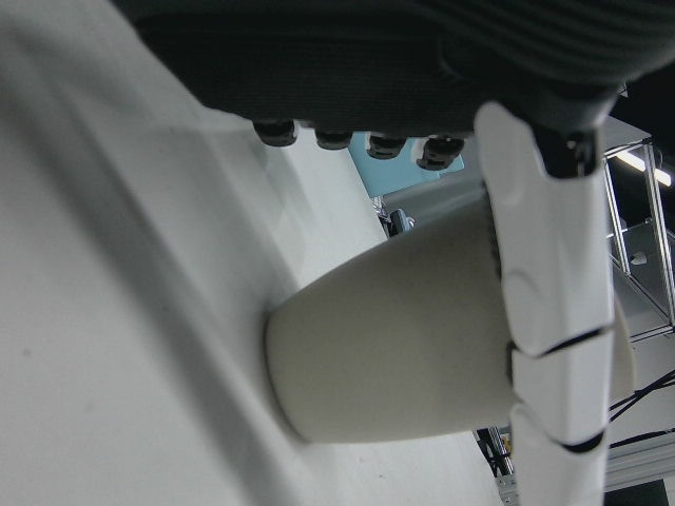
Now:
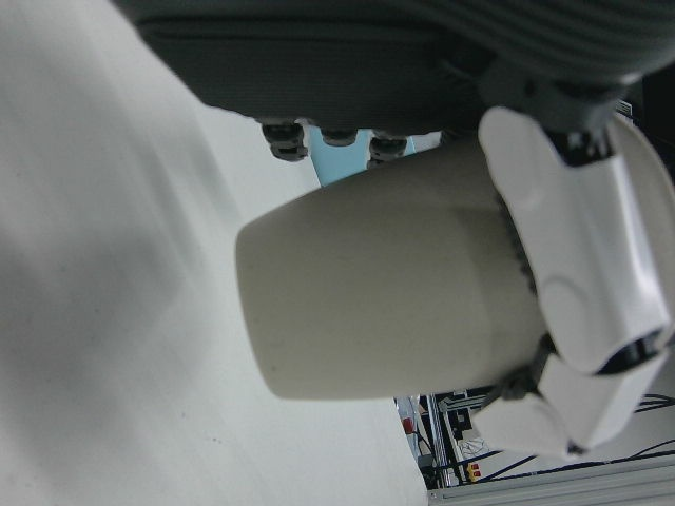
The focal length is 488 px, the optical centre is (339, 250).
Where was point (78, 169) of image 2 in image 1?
[256, 251]
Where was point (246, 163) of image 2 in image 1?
[330, 199]
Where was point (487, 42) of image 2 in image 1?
on the gripper
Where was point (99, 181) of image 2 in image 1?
[269, 257]
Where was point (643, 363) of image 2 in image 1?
on the gripper
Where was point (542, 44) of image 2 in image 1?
on the gripper
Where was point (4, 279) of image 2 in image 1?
[251, 373]
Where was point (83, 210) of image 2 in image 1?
[269, 289]
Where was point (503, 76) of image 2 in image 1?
on the gripper
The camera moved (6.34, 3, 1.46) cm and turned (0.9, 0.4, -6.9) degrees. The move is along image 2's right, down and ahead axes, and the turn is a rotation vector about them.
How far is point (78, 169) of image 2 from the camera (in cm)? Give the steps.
In image 1: (256, 251)
Lens distortion: small
Without the rotation = (256, 251) rotated by (-0.9, -0.4, 6.9) degrees = (253, 248)
Parallax in x = 253 - 78 = 175 px
Pixels from centre = 253 - 339 = -86 px
Depth = (focal length * move right - pixels from centre * move ahead) / parallax = (488 * 6.34 - (-86) * 1.46) / 175 = (3093.92 - (-125.56)) / 175 = 3219.48 / 175 = 18.4 cm
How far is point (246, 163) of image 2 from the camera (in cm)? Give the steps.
In image 1: (330, 199)
Lens distortion: small
Without the rotation = (330, 199) rotated by (-0.9, -0.4, 6.9) degrees = (332, 206)
Parallax in x = 332 - 246 = 86 px
Pixels from centre = 332 - 339 = -7 px
Depth = (focal length * move right - pixels from centre * move ahead) / parallax = (488 * 6.34 - (-7) * 1.46) / 86 = (3093.92 - (-10.22)) / 86 = 3104.14 / 86 = 36.1 cm
